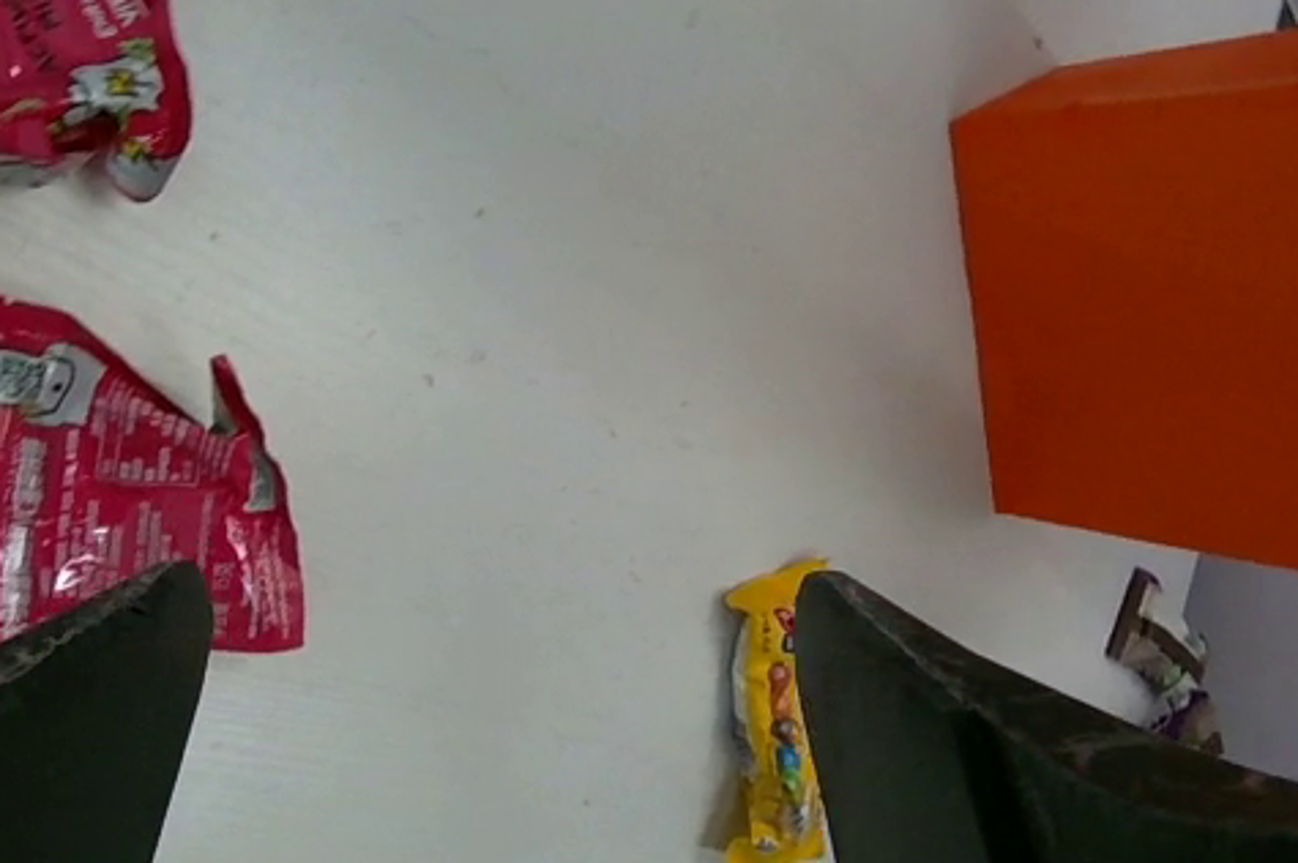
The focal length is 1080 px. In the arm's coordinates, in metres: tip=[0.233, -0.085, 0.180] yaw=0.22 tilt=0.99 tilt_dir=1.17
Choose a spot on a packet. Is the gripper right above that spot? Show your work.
Packet: at (42, 473)
Spot straight below the gripper: (115, 476)
Offset right in the picture ~ -0.015 m
Offset up in the picture ~ 0.001 m
Picture right, in the arm's axes = (cos(yaw), sin(yaw)) = (cos(0.22), sin(0.22)) = (0.976, 0.218)
Picture up, in the arm's axes = (-sin(yaw), cos(yaw)) = (-0.218, 0.976)
Move = offset right * picture right + offset up * picture up = -0.015 * (0.976, 0.218) + 0.001 * (-0.218, 0.976) = (-0.015, -0.002) m
New position = tip + move = (0.233, -0.085) + (-0.015, -0.002) = (0.218, -0.087) m
Distance to move = sqrt((-0.015)**2 + (-0.002)**2) = 0.015 m
Lined up (within 0.02 m)? 0.015 < 0.02, so yes
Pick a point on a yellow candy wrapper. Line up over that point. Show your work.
Yellow candy wrapper: at (782, 793)
Spot straight below the gripper: (115, 476)
Offset right in the picture ~ 0.253 m
Offset up in the picture ~ -0.152 m
Picture right, in the arm's axes = (cos(yaw), sin(yaw)) = (cos(0.22), sin(0.22)) = (0.976, 0.218)
Picture up, in the arm's axes = (-sin(yaw), cos(yaw)) = (-0.218, 0.976)
Move = offset right * picture right + offset up * picture up = 0.253 * (0.976, 0.218) + (-0.152) * (-0.218, 0.976) = (0.280, -0.093) m
New position = tip + move = (0.233, -0.085) + (0.280, -0.093) = (0.513, -0.178) m
Distance to move = sqrt(0.280**2 + (-0.093)**2) = 0.295 m
Lined up already (within 0.02 m)? 0.295 >= 0.02, so no
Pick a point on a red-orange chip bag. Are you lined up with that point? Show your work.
Red-orange chip bag: at (12, 28)
Spot straight below the gripper: (115, 476)
Offset right in the picture ~ -0.018 m
Offset up in the picture ~ 0.102 m
Picture right, in the arm's axes = (cos(yaw), sin(yaw)) = (cos(0.22), sin(0.22)) = (0.976, 0.218)
Picture up, in the arm's axes = (-sin(yaw), cos(yaw)) = (-0.218, 0.976)
Move = offset right * picture right + offset up * picture up = -0.018 * (0.976, 0.218) + 0.102 * (-0.218, 0.976) = (-0.040, 0.096) m
New position = tip + move = (0.233, -0.085) + (-0.040, 0.096) = (0.193, 0.011) m
Distance to move = sqrt((-0.040)**2 + 0.096**2) = 0.104 m
Lined up (within 0.02 m)? 0.104 >= 0.02, so no
